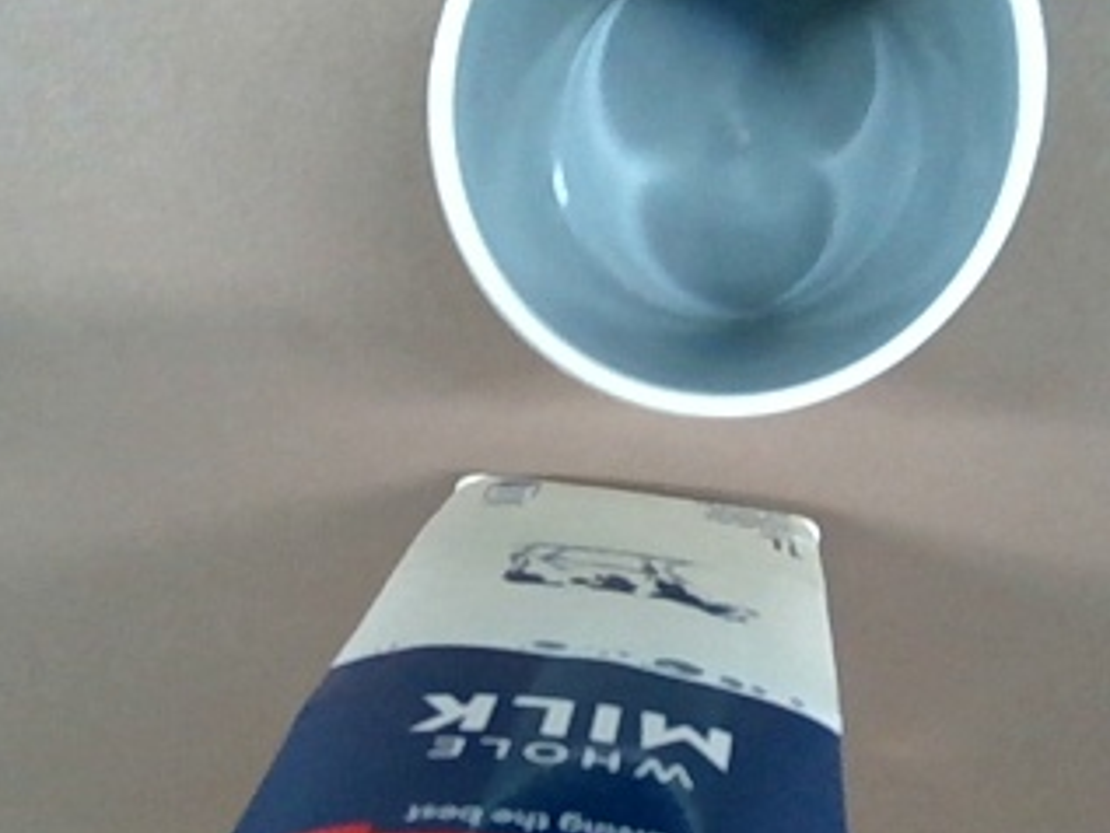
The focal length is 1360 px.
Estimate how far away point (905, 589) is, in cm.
29.2
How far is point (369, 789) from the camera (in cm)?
13.7
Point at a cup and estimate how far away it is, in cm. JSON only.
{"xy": [737, 61], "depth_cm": 26.7}
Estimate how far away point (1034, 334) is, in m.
0.275
